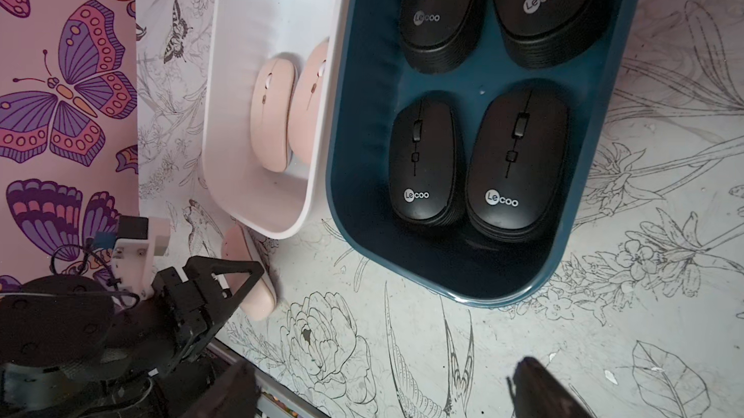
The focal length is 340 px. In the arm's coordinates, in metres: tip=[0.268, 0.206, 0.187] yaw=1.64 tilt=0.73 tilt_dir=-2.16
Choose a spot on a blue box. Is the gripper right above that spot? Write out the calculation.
Blue box: pixel (475, 270)
Going straight down, the gripper lands at: (514, 270)
Offset right in the image ≈ -0.029 m
Offset up in the image ≈ -0.007 m
Image right, in the arm's axes = (cos(yaw), sin(yaw)) = (cos(1.64), sin(1.64)) = (-0.069, 0.998)
Image up, in the arm's axes = (-sin(yaw), cos(yaw)) = (-0.998, -0.069)
Move = offset right × image right + offset up × image up = -0.029 × (-0.069, 0.998) + (-0.007) × (-0.998, -0.069) = (0.009, -0.028) m
Goal = tip + move = (0.268, 0.206) + (0.009, -0.028) = (0.277, 0.178) m
Length of the move = √(0.009² + (-0.028)²) = 0.029 m
Lined up (within 0.02 m)? 0.029 ≥ 0.02, so no
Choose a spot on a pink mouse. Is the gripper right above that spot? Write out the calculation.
Pink mouse: pixel (275, 77)
Going straight down, the gripper lands at: (514, 270)
Offset right in the image ≈ -0.250 m
Offset up in the image ≈ 0.144 m
Image right, in the arm's axes = (cos(yaw), sin(yaw)) = (cos(1.64), sin(1.64)) = (-0.069, 0.998)
Image up, in the arm's axes = (-sin(yaw), cos(yaw)) = (-0.998, -0.069)
Move = offset right × image right + offset up × image up = -0.250 × (-0.069, 0.998) + 0.144 × (-0.998, -0.069) = (-0.126, -0.259) m
Goal = tip + move = (0.268, 0.206) + (-0.126, -0.259) = (0.142, -0.053) m
Length of the move = √((-0.126)² + (-0.259)²) = 0.288 m
Lined up (within 0.02 m)? 0.288 ≥ 0.02, so no
